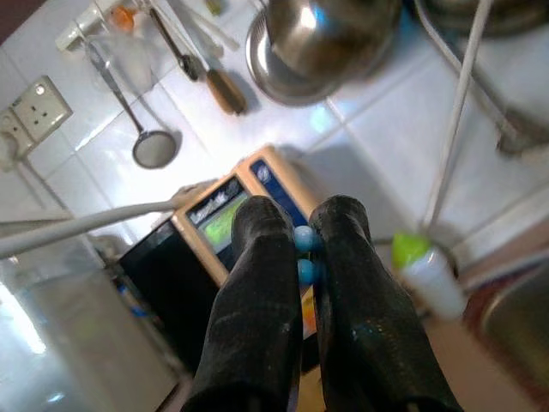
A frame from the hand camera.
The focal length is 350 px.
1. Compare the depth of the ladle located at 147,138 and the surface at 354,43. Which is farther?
the ladle located at 147,138
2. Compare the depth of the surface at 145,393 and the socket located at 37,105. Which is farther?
the socket located at 37,105
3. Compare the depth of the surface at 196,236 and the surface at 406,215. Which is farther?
the surface at 406,215
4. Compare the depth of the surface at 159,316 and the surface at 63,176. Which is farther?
the surface at 63,176
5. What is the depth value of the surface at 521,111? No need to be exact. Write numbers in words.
four hundred twenty millimetres
